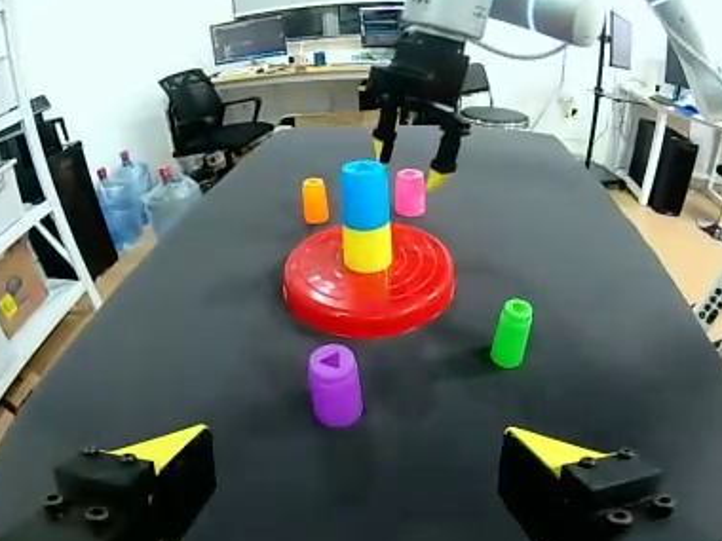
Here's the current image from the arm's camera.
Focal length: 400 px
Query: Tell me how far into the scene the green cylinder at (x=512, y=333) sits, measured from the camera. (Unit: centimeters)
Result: ~28.8 centimeters
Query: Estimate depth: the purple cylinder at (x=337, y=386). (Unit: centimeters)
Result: ~25.4 centimeters
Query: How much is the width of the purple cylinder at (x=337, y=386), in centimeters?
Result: ~3.5 centimeters
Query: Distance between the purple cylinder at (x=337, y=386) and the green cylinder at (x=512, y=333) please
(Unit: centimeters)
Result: ~13.9 centimeters
